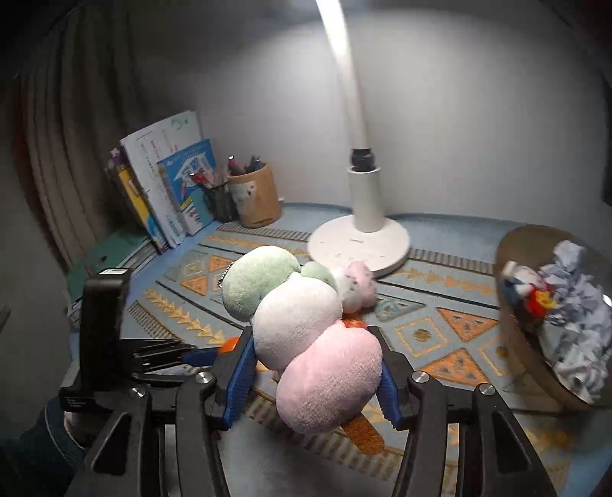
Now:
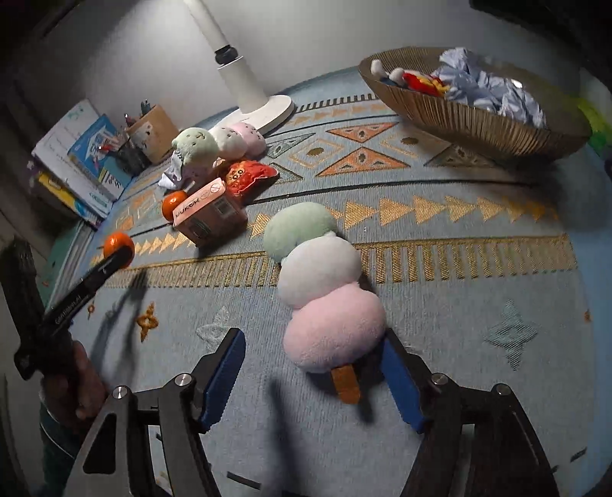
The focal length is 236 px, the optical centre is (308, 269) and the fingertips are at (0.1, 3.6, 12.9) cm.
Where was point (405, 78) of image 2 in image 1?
[527, 297]
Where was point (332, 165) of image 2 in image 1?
[433, 362]
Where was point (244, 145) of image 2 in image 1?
[359, 301]
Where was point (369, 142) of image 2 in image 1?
[471, 343]
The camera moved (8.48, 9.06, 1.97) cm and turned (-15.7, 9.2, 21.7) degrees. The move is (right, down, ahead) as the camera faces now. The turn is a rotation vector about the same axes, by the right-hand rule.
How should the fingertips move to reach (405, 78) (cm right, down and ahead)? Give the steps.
Same point in image 1: (527, 297)
Lens distortion: too large to triangulate
Estimated depth ≈ 16.2 cm
Right of the camera ≈ 9.6 cm
Down from the camera ≈ -19.0 cm
Offset = (right, down, depth) - fingertips = (9.6, -19.0, 16.2) - (0.1, 3.6, 12.9) = (9.5, -22.6, 3.3) cm
Between the fingers? no
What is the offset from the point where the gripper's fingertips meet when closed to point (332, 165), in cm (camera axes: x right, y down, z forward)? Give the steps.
Same point in image 1: (433, 362)
Lens distortion: too large to triangulate
Estimated depth ≈ 21.4 cm
Right of the camera ≈ 2.3 cm
Down from the camera ≈ -10.2 cm
Offset = (right, down, depth) - fingertips = (2.3, -10.2, 21.4) - (0.1, 3.6, 12.9) = (2.2, -13.8, 8.5) cm
Between the fingers? no
